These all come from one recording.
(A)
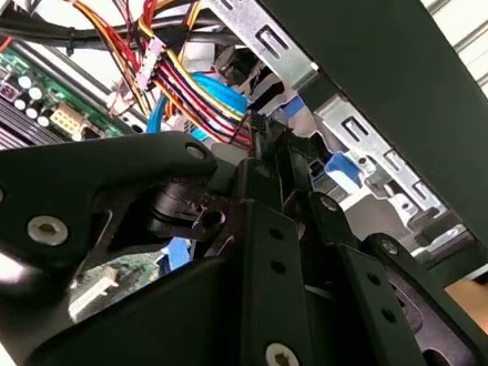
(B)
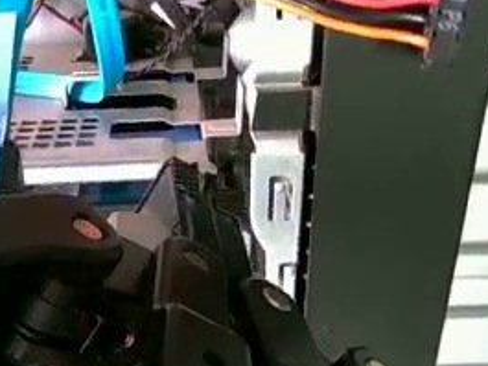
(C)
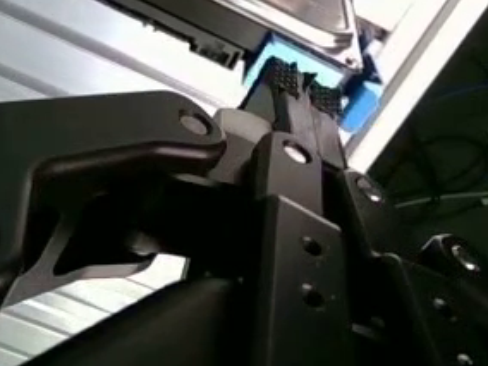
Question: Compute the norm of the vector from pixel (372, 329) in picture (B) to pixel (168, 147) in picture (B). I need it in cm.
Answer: Approximately 7.6cm.

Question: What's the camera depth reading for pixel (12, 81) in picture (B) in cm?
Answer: Approximately 12.8cm.

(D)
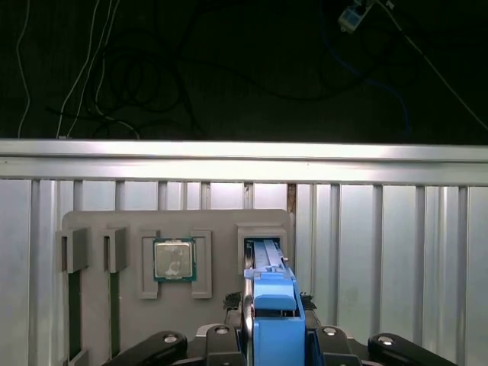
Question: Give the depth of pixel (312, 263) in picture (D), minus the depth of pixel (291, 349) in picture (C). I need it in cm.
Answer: 20.4cm.

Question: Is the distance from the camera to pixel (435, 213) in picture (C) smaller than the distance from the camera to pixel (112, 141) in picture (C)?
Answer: No.

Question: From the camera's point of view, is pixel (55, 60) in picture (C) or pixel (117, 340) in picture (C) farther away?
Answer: Pixel (55, 60) in picture (C).

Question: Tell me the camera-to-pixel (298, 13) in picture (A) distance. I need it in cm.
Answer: Approximately 13.6cm.

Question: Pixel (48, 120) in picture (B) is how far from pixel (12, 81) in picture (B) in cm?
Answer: Approximately 10.7cm.

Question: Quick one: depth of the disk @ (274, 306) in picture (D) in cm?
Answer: Approximately 12.5cm.

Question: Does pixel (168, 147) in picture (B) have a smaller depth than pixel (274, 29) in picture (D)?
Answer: Yes.

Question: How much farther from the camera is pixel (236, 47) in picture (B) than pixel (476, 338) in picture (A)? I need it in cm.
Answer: 17.1cm.

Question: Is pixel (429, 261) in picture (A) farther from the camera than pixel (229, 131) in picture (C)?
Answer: Yes.

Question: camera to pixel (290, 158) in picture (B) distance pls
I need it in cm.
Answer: Approximately 17.6cm.

